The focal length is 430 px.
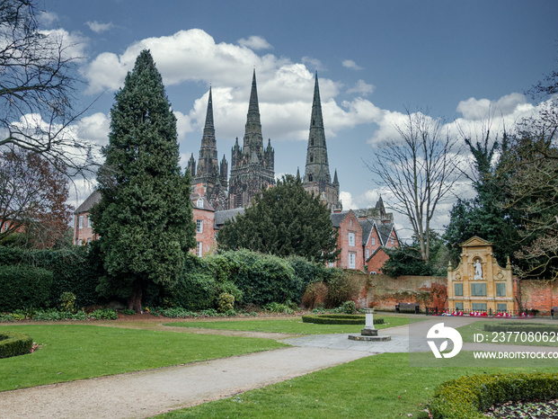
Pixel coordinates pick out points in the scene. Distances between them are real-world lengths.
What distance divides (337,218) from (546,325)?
116 ft

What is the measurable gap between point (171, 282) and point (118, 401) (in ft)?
49.8

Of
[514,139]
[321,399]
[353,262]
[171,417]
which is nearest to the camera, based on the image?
[171,417]

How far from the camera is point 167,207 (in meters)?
21.5

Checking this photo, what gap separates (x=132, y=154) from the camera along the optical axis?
70.9ft

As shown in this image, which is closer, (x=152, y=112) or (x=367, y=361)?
(x=367, y=361)

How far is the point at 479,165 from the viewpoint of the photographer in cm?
3109

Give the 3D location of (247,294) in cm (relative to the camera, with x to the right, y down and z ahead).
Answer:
(-193, 519, 2639)

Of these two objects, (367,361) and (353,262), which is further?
(353,262)

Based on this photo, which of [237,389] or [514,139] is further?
[514,139]

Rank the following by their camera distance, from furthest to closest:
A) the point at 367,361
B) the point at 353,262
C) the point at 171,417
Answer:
1. the point at 353,262
2. the point at 367,361
3. the point at 171,417

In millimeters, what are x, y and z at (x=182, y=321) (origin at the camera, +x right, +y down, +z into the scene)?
(-4526, 5260, 20207)

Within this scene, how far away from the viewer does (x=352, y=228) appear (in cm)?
5205

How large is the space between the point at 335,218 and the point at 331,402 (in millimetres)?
45310

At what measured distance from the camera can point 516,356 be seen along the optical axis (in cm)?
1126

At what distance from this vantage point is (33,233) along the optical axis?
17.3m

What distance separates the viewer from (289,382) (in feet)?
24.7

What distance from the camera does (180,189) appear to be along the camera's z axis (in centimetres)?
2221

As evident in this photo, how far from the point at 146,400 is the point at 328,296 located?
78.5 feet

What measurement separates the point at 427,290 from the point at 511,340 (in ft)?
50.6

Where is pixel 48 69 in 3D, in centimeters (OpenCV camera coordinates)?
(-457, -277, 846)

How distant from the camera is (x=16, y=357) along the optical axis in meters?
9.55

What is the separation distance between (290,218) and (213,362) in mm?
27888
